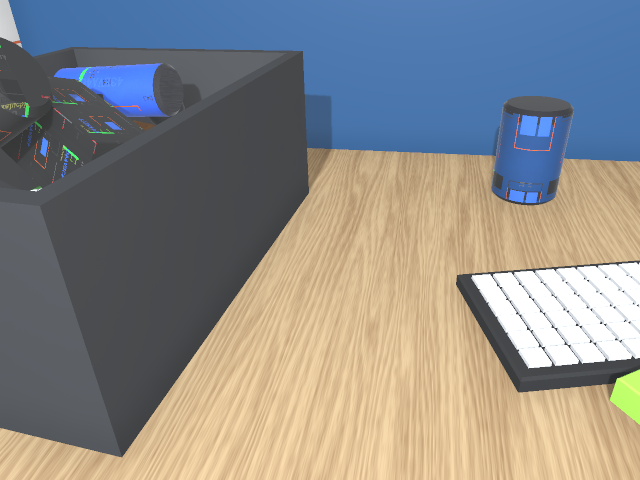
Query: Which is farther from the spot the photo was taken from, the can at 133,87 or point 242,34? Tell me briefly.
Result: Point 242,34 lies farther out.
Query: Could you check if point 613,99 is closer to the camera than 1 meter? Yes or no?
Result: Yes.
Query: what is distance of point 502,166 to the camera
Tell me briefly.
Result: Estimated at 0.597 meters.
Query: Looking at this photo, what's the depth of point 213,97? Tell me briefly.
Result: Depth: 0.396 meters.
Query: Nearer to camera: point 113,16, or point 132,111? Tell me briefly.
Result: That's point 132,111.
Query: Guess how far point 258,259 is from the lens. Tell me briefly.
Result: Its depth is about 0.504 meters.
Query: Point 113,16 and the can at 133,87: distance? Tell me briefly.
Result: Roughly 0.316 meters in a straight line.
